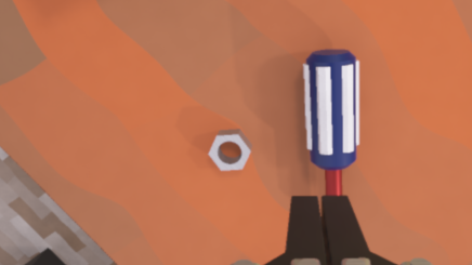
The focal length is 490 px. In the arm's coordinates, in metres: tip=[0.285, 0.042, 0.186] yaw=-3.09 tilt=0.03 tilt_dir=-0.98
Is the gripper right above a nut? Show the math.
Nut: at (226, 160)
Spot straight below the gripper: (309, 128)
Offset right in the image ~ -0.043 m
Offset up in the image ~ -0.021 m
Image right, in the arm's axes = (cos(yaw), sin(yaw)) = (cos(-3.09), sin(-3.09)) = (-0.999, -0.052)
Image up, in the arm's axes = (-sin(yaw), cos(yaw)) = (0.052, -0.999)
Move = offset right * image right + offset up * image up = -0.043 * (-0.999, -0.052) + (-0.021) * (0.052, -0.999) = (0.042, 0.023) m
Target = tip + move = (0.285, 0.042) + (0.042, 0.023) = (0.327, 0.065) m
Length of the move = sqrt(0.042**2 + 0.023**2) = 0.048 m
Lined up (within 0.02 m)? 0.048 >= 0.02, so no
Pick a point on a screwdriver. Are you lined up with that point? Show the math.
Screwdriver: at (331, 113)
Spot straight below the gripper: (309, 128)
Offset right in the image ~ 0.010 m
Offset up in the image ~ 0.011 m
Image right, in the arm's axes = (cos(yaw), sin(yaw)) = (cos(-3.09), sin(-3.09)) = (-0.999, -0.052)
Image up, in the arm's axes = (-sin(yaw), cos(yaw)) = (0.052, -0.999)
Move = offset right * image right + offset up * image up = 0.010 * (-0.999, -0.052) + 0.011 * (0.052, -0.999) = (-0.009, -0.012) m
Target = tip + move = (0.285, 0.042) + (-0.009, -0.012) = (0.276, 0.030) m
Length of the move = sqrt((-0.009)**2 + (-0.012)**2) = 0.015 m
Lined up (within 0.02 m)? 0.015 < 0.02, so yes
